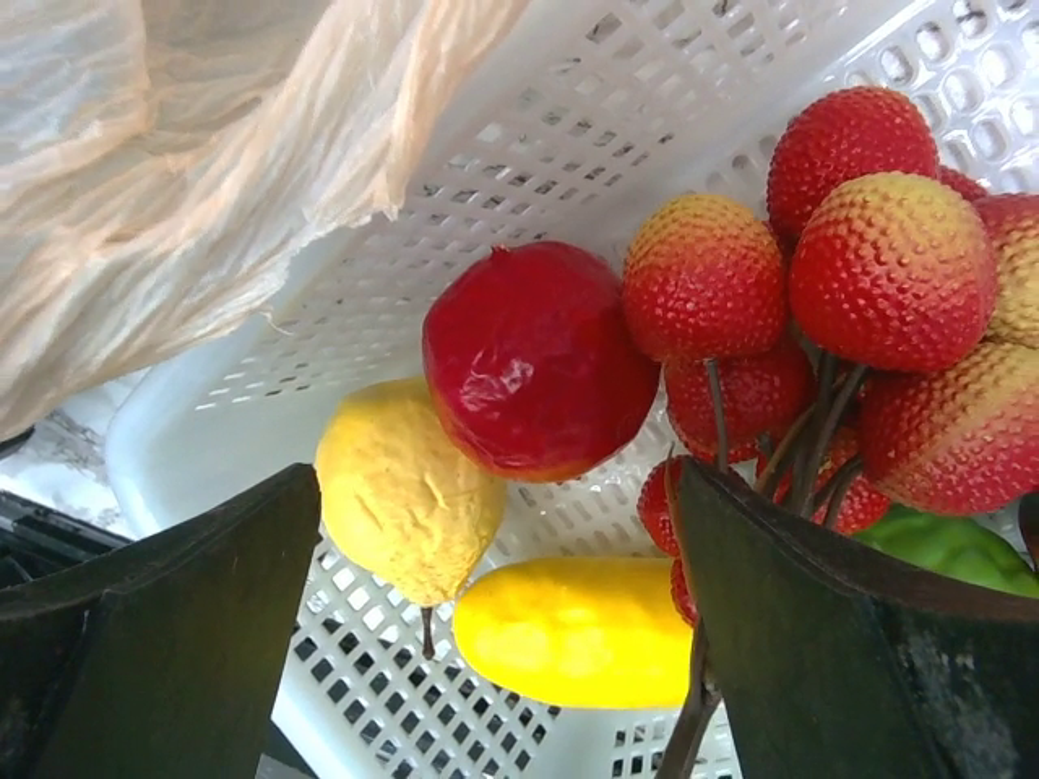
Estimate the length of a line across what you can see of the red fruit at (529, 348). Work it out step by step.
Actual size ~ 7.0 cm
Endpoints: (488, 257), (585, 472)
Size in the image = sqrt((585 - 488)**2 + (472 - 257)**2) = 236 px
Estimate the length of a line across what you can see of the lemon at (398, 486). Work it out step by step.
Actual size ~ 7.8 cm
Endpoints: (338, 409), (469, 577)
Size in the image = sqrt((469 - 338)**2 + (577 - 409)**2) = 213 px
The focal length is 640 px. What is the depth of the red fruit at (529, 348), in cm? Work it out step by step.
Distance = focal length * actual size / size in the image = 640 * 7.0 / 236 = 19.0 cm
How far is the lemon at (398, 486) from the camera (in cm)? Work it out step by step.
Distance = focal length * actual size / size in the image = 640 * 7.8 / 213 = 23.4 cm
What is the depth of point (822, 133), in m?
0.138
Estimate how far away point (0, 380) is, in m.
0.082
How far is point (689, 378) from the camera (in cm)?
16.0
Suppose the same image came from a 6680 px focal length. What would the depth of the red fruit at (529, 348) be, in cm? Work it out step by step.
Distance = focal length * actual size / size in the image = 6680 * 7.0 / 236 = 198.1 cm
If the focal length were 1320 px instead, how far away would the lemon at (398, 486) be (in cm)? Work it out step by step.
Distance = focal length * actual size / size in the image = 1320 * 7.8 / 213 = 48.3 cm
